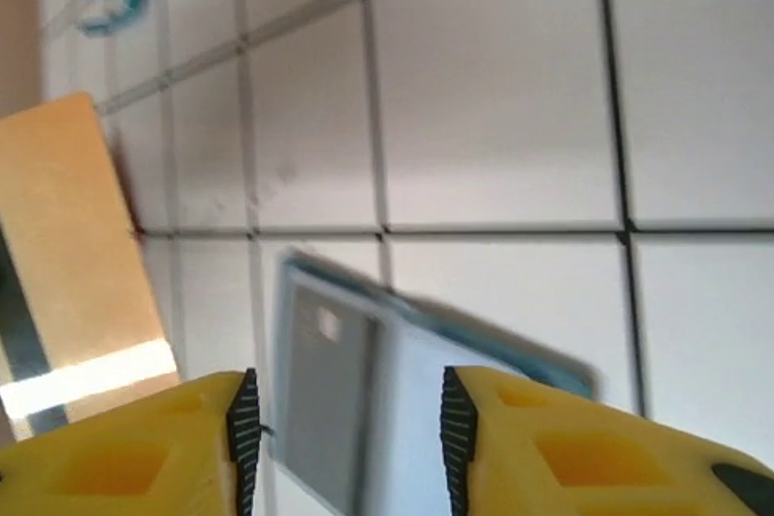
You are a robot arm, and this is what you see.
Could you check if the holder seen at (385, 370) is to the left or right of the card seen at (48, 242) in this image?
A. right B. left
A
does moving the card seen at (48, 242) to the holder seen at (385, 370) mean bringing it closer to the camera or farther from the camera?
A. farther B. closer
A
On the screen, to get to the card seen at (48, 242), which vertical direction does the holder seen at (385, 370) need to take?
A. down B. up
B
